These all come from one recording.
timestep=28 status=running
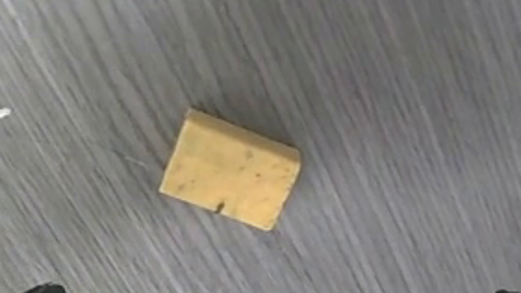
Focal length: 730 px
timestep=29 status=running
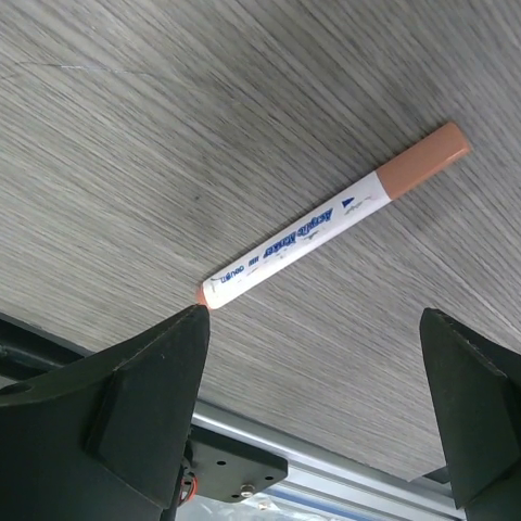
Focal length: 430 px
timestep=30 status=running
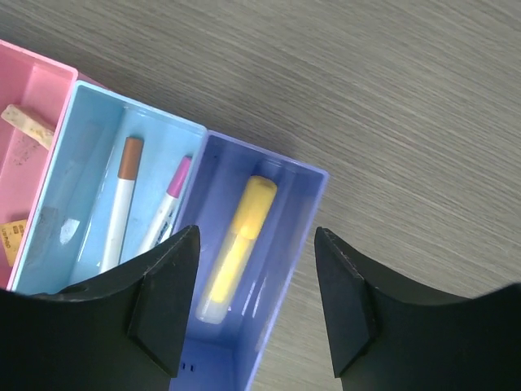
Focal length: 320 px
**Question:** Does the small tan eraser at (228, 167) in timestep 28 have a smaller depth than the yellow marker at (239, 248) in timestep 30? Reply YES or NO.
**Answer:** YES

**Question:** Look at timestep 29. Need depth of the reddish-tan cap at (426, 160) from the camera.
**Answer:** 14.0 centimetres

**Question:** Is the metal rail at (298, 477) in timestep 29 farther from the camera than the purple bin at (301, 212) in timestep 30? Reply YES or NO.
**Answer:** YES

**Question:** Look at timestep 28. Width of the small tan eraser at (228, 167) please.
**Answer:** 2.3 centimetres

